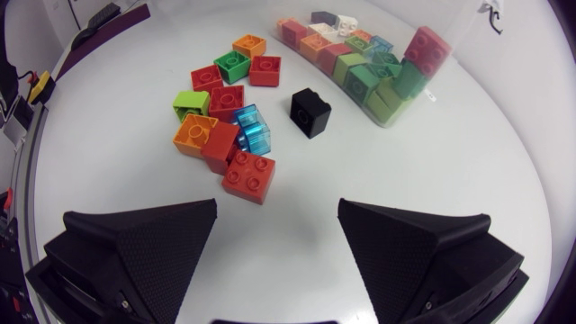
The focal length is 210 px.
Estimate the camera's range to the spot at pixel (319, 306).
About 0.116 meters.
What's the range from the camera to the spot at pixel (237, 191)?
About 0.144 meters.
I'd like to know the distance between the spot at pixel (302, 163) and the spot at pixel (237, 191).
About 0.062 meters.
